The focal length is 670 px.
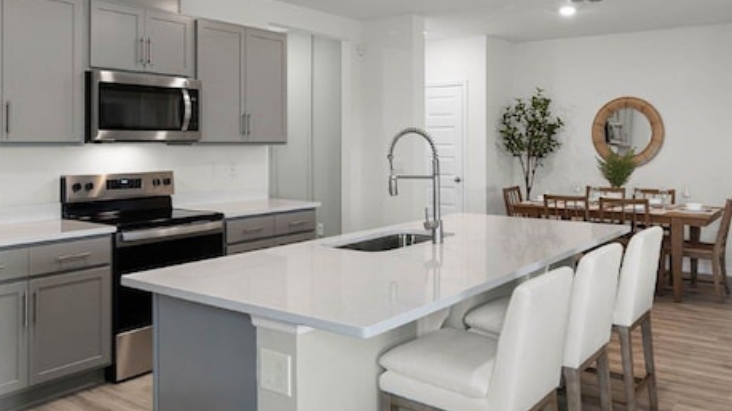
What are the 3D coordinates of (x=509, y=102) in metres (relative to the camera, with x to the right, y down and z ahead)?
(1.73, -1.24, 7.89)

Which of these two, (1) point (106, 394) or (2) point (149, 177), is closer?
(1) point (106, 394)

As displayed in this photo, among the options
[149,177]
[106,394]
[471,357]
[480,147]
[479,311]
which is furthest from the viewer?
[480,147]

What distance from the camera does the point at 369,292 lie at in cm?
211

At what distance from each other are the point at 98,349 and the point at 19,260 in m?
0.67

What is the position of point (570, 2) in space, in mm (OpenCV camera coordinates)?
(1754, -1748, 5567)

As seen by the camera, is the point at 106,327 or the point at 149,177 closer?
the point at 106,327

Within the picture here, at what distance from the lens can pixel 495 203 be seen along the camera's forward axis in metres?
7.66

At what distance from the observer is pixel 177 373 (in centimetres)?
243

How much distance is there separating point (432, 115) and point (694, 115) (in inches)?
114

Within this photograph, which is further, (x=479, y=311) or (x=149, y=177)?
(x=149, y=177)

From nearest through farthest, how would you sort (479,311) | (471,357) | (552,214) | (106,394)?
(471,357) → (479,311) → (106,394) → (552,214)

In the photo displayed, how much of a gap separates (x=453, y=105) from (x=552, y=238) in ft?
15.4

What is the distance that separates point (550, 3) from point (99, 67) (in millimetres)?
3680

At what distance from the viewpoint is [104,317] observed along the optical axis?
3.82 meters

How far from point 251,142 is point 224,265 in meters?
2.51

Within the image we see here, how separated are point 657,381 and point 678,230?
2.31 metres

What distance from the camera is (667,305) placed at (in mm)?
5508

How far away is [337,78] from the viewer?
6455 mm

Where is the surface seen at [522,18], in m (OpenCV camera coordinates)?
(1.52, -1.82, 6.32)

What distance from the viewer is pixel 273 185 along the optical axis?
6054mm

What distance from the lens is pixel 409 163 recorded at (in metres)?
6.37

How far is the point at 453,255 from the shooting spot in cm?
274
